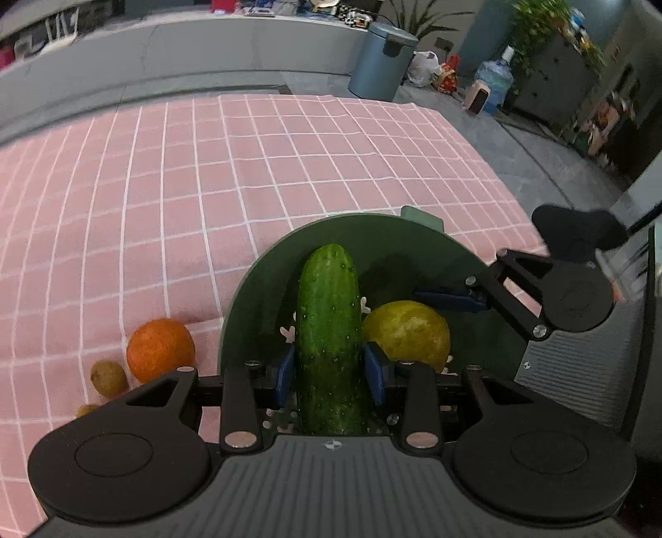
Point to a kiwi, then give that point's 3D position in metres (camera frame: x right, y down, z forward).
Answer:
(109, 377), at (-0.142, 0.065, 0.151)

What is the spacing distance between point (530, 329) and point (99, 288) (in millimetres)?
294

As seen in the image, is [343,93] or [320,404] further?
[343,93]

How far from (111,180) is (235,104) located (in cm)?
20.6

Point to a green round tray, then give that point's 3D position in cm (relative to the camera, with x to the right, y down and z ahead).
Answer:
(414,248), at (5.7, -1.8, 20.7)

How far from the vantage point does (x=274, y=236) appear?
0.264 metres

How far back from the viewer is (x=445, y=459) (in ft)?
0.178

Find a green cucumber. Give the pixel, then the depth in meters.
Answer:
(329, 331), 0.146 meters

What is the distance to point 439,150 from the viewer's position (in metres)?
0.435

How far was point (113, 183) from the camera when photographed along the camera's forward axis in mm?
251

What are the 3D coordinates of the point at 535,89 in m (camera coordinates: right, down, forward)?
(1.748, -1.602, 1.859)

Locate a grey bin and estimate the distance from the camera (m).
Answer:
(379, 60), 1.173 m

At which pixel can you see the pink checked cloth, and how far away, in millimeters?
(248, 166), 308 millimeters

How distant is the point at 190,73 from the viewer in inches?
45.76

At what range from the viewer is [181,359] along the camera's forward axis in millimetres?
163

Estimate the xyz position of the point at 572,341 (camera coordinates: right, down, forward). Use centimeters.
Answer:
(10.9, 3.0, 10.6)

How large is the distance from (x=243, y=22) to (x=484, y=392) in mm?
1615

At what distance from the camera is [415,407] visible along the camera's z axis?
74 millimetres

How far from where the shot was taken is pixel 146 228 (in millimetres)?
237

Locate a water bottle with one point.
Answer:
[495,81]

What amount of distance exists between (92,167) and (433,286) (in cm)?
37.2

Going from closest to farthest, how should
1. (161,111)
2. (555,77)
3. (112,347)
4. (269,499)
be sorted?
(269,499), (112,347), (161,111), (555,77)

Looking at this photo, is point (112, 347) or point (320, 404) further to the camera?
point (112, 347)
